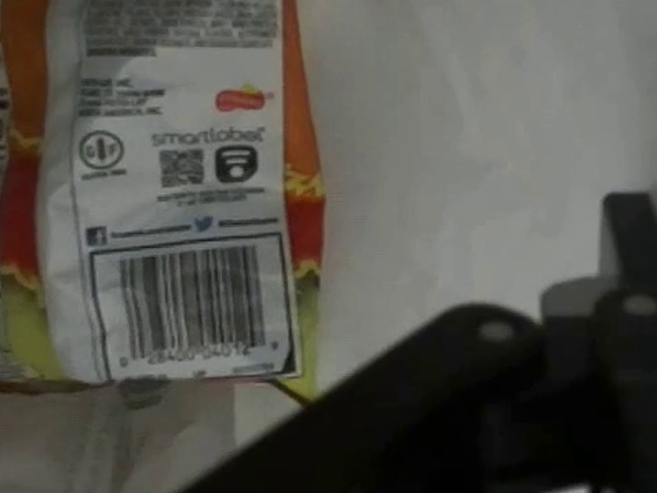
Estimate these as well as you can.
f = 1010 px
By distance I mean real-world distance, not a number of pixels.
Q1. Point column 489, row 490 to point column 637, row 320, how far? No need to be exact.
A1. Approximately 3 centimeters.

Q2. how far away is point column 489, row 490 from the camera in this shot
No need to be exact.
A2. Depth: 12 centimeters.

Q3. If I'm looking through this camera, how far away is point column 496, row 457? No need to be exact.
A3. That's 12 centimeters.

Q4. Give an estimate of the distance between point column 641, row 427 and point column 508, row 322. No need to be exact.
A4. Somewhere around 3 centimeters.

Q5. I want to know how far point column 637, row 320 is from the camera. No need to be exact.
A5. Point column 637, row 320 sits about 12 centimeters away.

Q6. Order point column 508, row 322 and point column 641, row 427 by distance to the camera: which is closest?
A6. Point column 641, row 427, I think.

